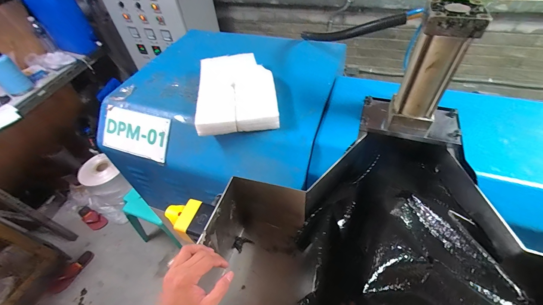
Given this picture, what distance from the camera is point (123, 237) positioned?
1752mm

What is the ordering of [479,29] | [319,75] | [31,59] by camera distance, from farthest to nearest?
1. [31,59]
2. [319,75]
3. [479,29]

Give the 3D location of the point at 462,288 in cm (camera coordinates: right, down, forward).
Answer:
(33.3, 23.8, 43.8)

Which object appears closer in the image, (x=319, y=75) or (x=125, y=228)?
(x=319, y=75)

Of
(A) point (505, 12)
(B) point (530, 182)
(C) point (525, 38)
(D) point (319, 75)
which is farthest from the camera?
(C) point (525, 38)

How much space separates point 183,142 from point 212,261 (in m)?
0.347

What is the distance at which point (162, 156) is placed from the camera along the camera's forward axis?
2.345 ft

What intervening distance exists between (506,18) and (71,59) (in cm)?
292.5

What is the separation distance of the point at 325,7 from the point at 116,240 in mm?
2168

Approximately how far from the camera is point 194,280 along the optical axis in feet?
1.355

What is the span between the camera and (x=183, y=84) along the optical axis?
803 millimetres

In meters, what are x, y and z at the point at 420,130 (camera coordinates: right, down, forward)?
(0.361, -0.053, 0.606)

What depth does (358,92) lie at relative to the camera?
0.739 meters

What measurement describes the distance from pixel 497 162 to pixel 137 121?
902 millimetres

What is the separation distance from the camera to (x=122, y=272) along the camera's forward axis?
1.586 m

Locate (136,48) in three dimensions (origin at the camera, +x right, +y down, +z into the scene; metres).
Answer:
(-1.081, -0.833, 2.003)

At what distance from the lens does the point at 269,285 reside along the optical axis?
67.5 cm

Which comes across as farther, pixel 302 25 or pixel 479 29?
pixel 302 25

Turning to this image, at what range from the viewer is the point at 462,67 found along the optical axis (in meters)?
1.705

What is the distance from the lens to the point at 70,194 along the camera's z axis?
2067 millimetres

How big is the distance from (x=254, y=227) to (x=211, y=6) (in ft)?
6.183

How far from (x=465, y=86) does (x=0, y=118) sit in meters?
2.927
